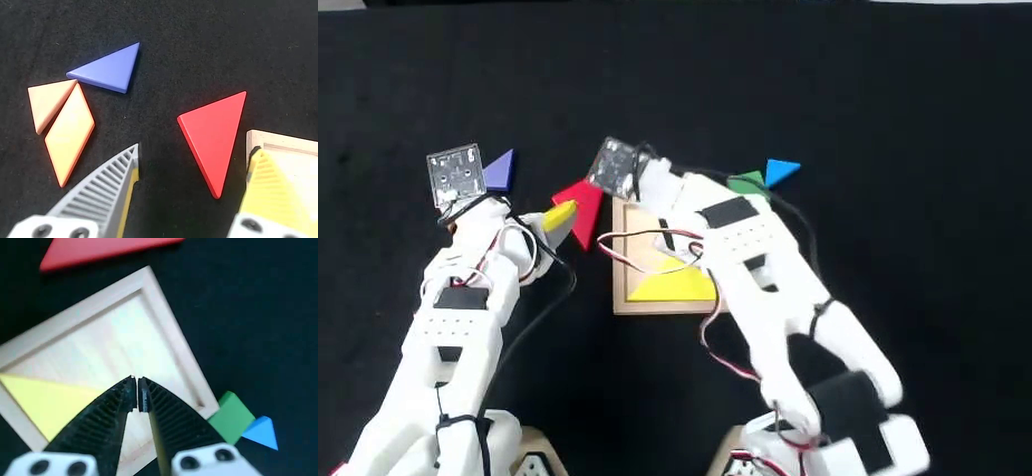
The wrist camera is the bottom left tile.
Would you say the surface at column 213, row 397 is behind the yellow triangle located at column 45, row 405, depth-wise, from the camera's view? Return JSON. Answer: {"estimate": true}
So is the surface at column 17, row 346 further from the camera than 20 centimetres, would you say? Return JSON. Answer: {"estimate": false}
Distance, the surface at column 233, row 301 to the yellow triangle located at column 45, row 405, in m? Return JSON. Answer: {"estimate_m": 0.164}
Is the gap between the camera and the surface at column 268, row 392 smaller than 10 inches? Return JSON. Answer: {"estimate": true}
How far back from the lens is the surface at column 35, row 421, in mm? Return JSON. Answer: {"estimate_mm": 142}
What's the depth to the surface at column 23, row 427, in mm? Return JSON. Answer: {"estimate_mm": 141}
